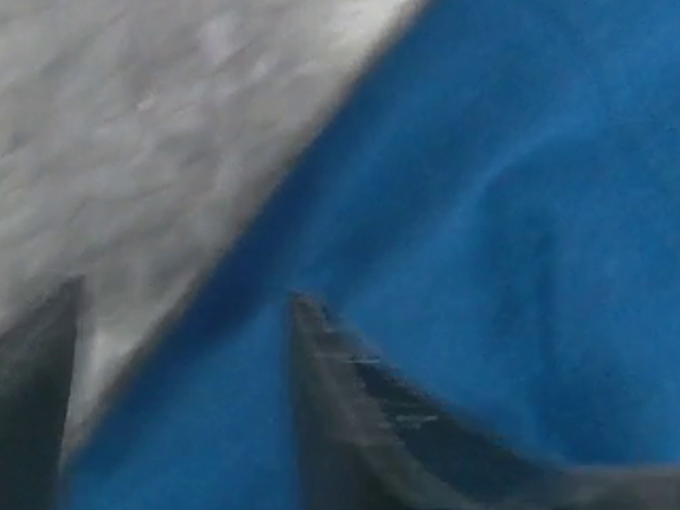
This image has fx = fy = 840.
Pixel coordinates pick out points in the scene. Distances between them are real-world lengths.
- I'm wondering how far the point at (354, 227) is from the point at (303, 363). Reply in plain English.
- The Euclidean distance from the point at (303, 363) to the point at (354, 227) measures 57 millimeters.
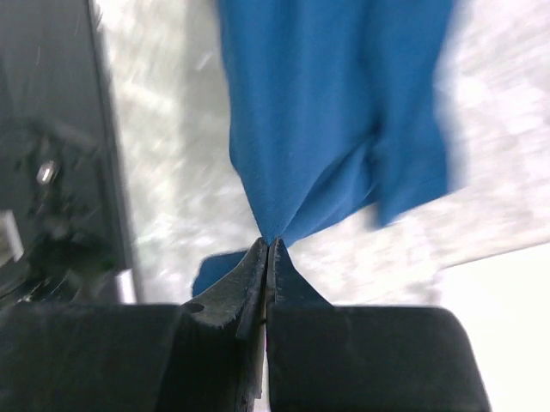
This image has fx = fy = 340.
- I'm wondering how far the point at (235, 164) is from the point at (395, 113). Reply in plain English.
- The Euclidean distance from the point at (395, 113) to the point at (235, 164) measures 171 millimeters.
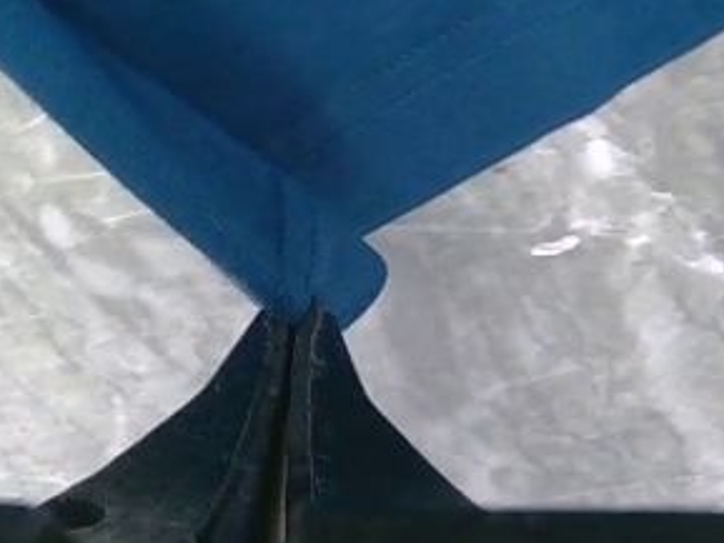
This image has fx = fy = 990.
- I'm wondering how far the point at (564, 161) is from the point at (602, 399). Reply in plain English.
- The Euclidean distance from the point at (602, 399) to the point at (564, 161) measures 60 millimeters.
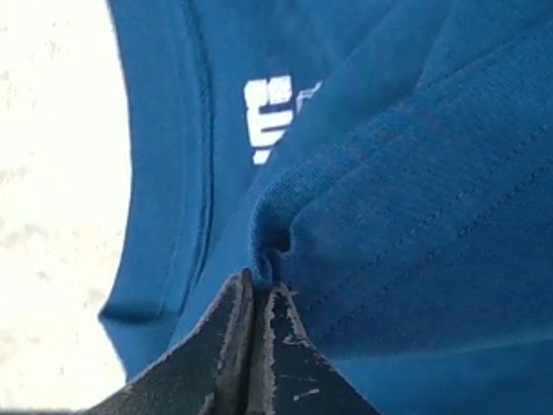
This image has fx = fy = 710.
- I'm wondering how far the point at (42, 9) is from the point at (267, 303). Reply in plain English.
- The Euclidean distance from the point at (267, 303) to the point at (42, 9) measures 120 millimeters.
